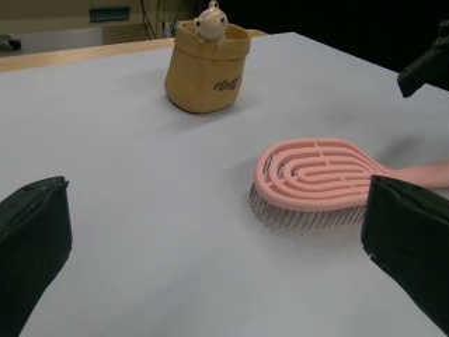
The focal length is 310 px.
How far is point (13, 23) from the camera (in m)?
1.25
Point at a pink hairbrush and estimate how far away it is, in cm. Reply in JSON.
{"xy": [313, 172], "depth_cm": 22.0}
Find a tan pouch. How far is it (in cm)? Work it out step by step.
Location: (202, 79)
Endpoints: (171, 58), (242, 75)
Size in pixels = √((242 - 171)² + (75 - 58)²) = 73 px
Physical size ≈ 7.6 cm
Distance = focal length · physical size / size in pixels = 310 · 7.6 / 73 = 32.3 cm
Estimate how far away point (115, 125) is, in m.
0.29
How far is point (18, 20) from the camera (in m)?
1.25
